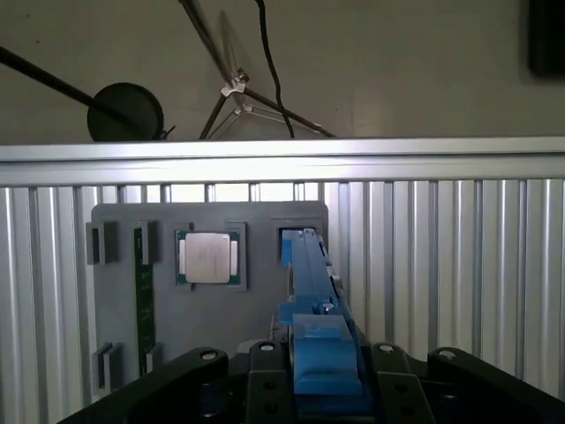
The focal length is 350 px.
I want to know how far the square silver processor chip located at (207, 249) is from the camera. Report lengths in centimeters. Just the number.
28.7
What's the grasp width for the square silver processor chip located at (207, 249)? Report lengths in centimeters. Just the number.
3.8
